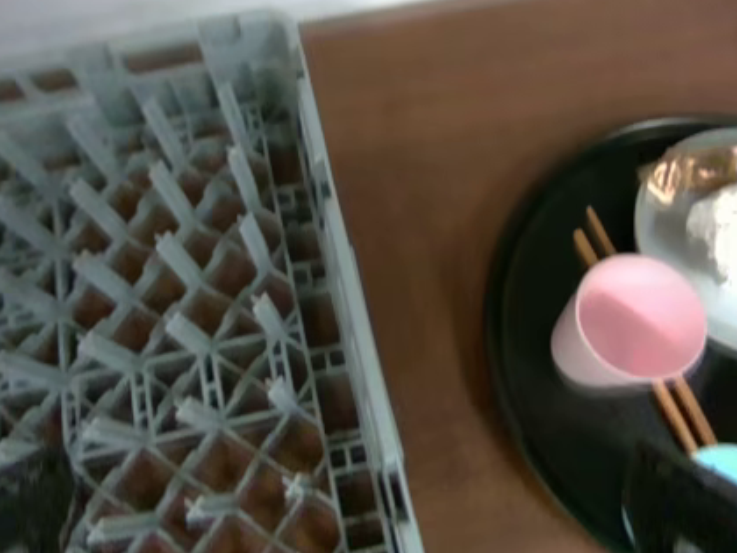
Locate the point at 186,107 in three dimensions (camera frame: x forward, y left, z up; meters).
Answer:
(0.471, 0.152, 0.141)

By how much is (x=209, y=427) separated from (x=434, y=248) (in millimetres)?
213

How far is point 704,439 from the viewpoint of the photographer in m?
0.39

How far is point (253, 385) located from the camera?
39.9 centimetres

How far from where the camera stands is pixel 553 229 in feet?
1.48

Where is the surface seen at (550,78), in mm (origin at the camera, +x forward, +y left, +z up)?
(508, -161, 176)

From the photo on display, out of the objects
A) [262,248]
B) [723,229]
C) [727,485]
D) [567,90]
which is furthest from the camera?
[567,90]

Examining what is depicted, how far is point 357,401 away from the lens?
15.22 inches

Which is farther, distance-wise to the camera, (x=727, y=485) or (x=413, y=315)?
(x=413, y=315)

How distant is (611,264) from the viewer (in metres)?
0.35

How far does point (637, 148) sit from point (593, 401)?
212 millimetres

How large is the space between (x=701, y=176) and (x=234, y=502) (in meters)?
0.41

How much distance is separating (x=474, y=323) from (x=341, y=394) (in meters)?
0.11

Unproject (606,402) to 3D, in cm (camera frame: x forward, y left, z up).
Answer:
(40.5, -16.8, -8.9)

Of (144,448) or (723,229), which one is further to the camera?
(723,229)

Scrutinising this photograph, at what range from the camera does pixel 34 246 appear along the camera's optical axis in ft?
1.42

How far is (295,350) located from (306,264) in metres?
0.07

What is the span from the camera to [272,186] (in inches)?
17.74

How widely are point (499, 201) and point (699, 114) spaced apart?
0.18m

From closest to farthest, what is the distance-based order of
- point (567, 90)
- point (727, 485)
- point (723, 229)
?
point (727, 485)
point (723, 229)
point (567, 90)

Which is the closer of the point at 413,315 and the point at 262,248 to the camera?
the point at 262,248

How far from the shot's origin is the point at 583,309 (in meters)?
0.38

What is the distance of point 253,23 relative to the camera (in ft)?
1.34
